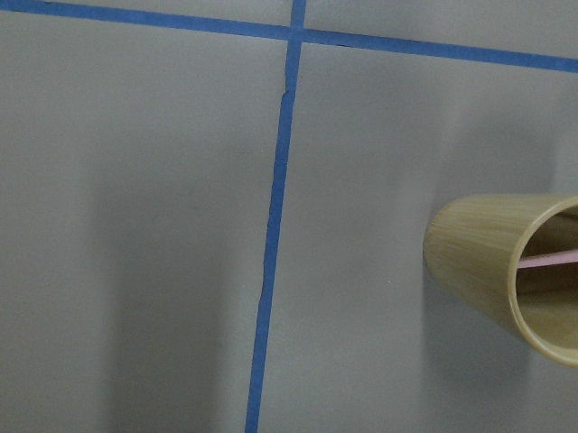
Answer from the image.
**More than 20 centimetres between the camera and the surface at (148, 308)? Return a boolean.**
True

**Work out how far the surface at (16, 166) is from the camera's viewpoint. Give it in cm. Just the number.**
32.0

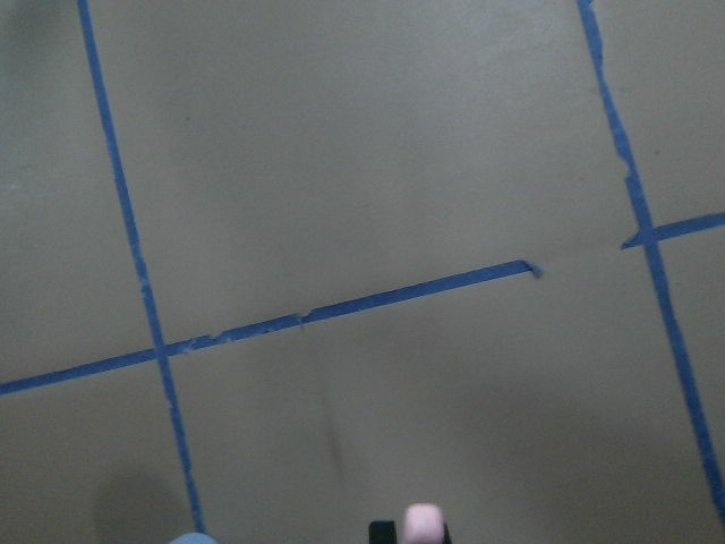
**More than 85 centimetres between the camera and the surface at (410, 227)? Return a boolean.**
False

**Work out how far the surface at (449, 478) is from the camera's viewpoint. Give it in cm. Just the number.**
40.0

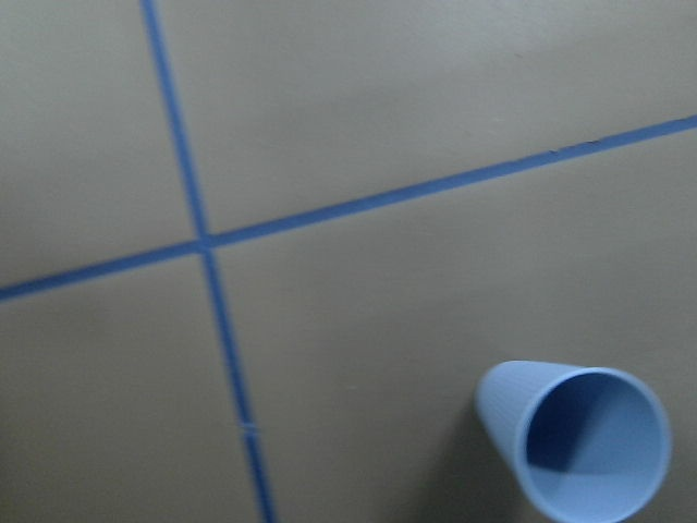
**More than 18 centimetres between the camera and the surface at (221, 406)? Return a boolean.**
True

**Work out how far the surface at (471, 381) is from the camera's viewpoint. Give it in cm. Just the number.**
36.9

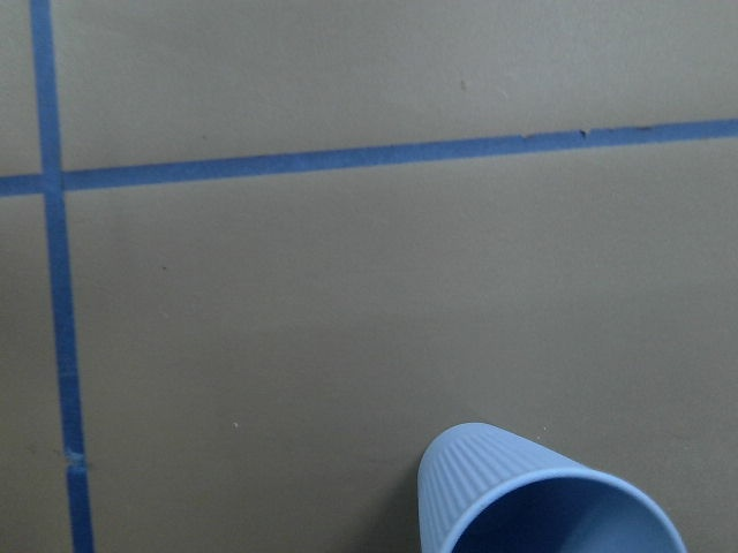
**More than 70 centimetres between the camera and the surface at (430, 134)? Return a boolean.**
False

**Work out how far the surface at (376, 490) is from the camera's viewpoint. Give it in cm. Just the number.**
26.5

